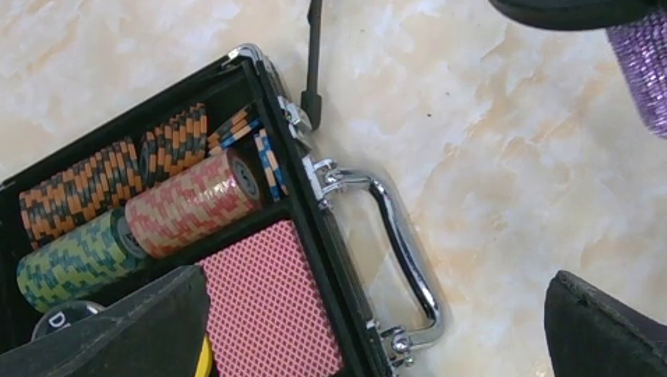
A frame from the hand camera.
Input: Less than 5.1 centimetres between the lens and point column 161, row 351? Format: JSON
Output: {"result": false}
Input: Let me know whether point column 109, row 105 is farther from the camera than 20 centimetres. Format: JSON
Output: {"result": true}
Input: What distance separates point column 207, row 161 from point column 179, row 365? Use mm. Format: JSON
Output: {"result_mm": 216}
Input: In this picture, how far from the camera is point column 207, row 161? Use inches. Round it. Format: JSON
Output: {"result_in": 13}
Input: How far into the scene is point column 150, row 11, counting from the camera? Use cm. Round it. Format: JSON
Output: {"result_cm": 45}
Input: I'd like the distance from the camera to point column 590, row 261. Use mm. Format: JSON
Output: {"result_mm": 291}
